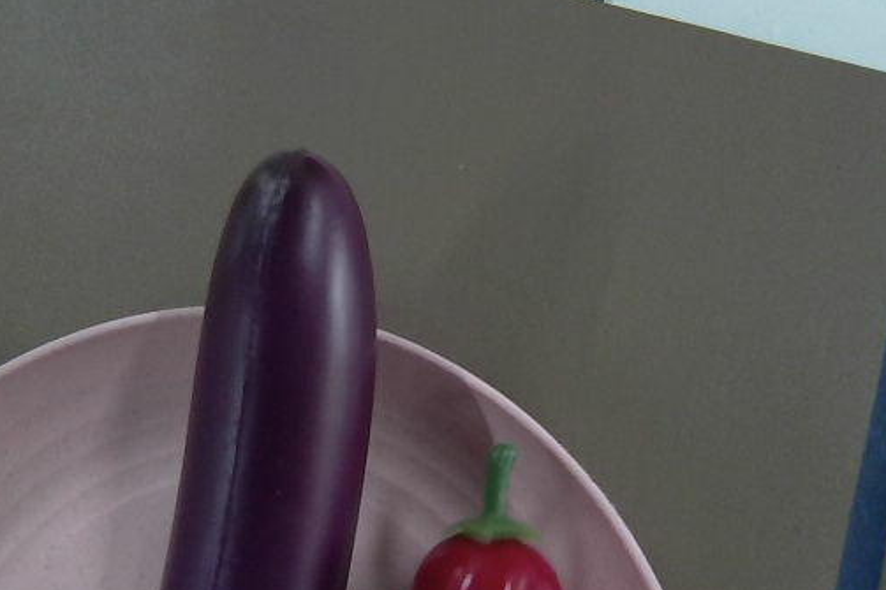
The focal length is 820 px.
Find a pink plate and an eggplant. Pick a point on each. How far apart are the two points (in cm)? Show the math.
Pink plate: pixel (9, 536), depth ≈ 21.9 cm
Eggplant: pixel (273, 469), depth ≈ 18.3 cm
Offset across the image ≈ 8.0 cm
Depth offset = 21.9 - 18.3 = 3.6 cm
Total distance = sqrt(offset across the image^2 + depth offset^2) = sqrt(8.0^2 + 3.6^2) = 8.8 cm
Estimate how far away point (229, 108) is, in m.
0.27
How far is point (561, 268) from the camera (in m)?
0.24
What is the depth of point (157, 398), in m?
0.22
